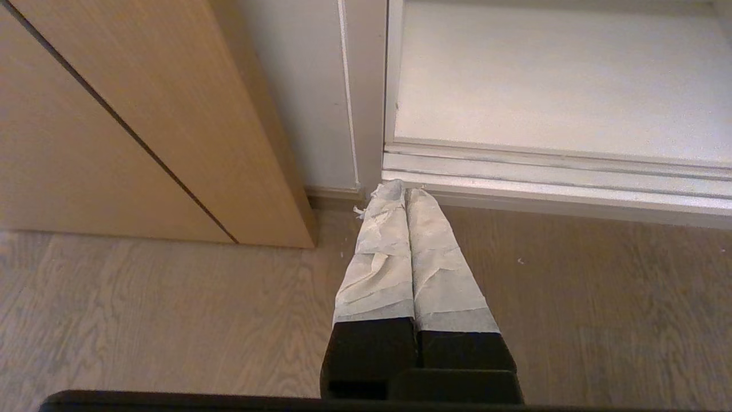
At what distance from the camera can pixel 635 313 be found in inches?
27.85

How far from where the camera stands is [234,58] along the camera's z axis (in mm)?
318

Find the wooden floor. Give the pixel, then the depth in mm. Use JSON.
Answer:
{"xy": [171, 309], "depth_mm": 727}

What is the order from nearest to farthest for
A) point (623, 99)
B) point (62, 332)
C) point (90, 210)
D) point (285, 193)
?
point (285, 193), point (90, 210), point (62, 332), point (623, 99)

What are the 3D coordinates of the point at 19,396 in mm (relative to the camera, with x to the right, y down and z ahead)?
(-632, 337, 672)

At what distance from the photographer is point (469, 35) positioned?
0.93 m

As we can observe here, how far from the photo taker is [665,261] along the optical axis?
750 millimetres

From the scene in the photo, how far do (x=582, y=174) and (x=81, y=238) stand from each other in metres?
1.07

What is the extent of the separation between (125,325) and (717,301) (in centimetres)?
115.6

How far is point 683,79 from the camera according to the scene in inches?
33.42

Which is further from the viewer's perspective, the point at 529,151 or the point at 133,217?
the point at 529,151

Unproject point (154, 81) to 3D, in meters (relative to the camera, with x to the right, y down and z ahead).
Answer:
(-0.201, -0.123, 0.347)

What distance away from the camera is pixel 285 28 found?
0.42 metres

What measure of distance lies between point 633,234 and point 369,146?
1.966ft

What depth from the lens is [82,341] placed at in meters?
0.71

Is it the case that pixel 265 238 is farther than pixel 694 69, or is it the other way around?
pixel 694 69

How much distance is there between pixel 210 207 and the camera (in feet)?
1.97

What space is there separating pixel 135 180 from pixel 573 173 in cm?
79.4
